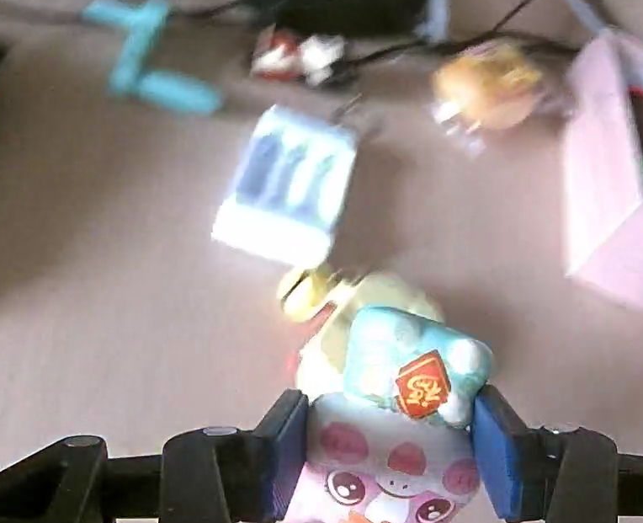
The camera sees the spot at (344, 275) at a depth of 274mm.
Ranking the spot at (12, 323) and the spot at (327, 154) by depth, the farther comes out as the spot at (327, 154).
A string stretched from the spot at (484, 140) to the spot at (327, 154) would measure 120mm.
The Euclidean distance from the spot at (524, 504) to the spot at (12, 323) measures 193mm.
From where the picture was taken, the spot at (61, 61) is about 300mm away.
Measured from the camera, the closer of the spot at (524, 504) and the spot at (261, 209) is the spot at (524, 504).
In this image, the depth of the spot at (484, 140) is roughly 367mm.
